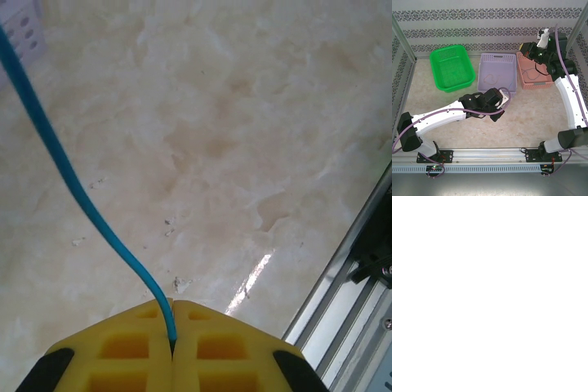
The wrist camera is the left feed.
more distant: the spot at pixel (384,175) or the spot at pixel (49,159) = spot at pixel (384,175)
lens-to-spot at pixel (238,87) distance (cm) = 32.5
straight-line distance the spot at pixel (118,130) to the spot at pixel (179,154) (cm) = 6.0
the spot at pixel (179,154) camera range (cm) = 29.9
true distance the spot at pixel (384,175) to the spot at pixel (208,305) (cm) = 22.8
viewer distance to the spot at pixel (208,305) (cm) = 28.1
